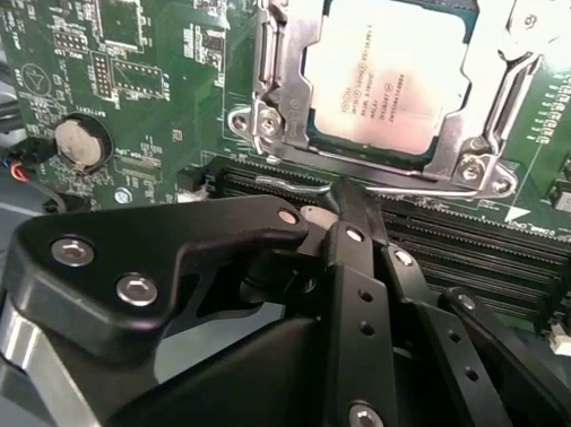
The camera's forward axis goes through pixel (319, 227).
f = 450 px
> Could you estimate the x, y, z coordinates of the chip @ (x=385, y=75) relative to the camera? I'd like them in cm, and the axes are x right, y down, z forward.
2.0, -4.6, 13.5
